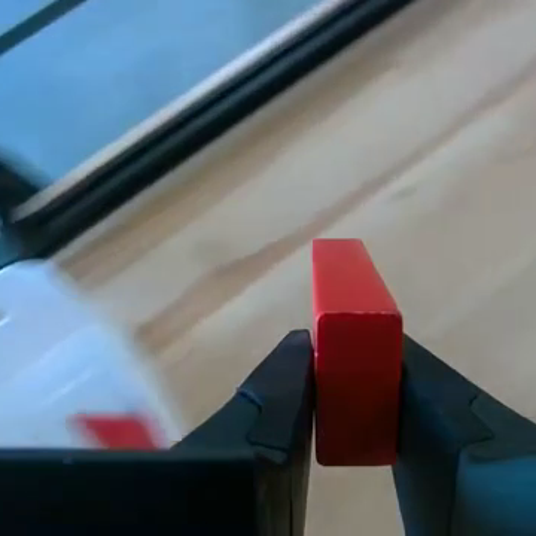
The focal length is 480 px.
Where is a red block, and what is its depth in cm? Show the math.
Position in the image: (358, 322)
Endpoints: (315, 353), (400, 351)
Span in the image = sqrt((400 - 315)**2 + (353 - 351)**2) = 85 px
Real span ~ 1.4 cm
Depth = focal length * real span / span in the image = 480 * 1.4 / 85 = 7.9 cm
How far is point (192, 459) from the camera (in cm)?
3.5
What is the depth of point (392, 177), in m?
0.30
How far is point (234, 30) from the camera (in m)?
1.55
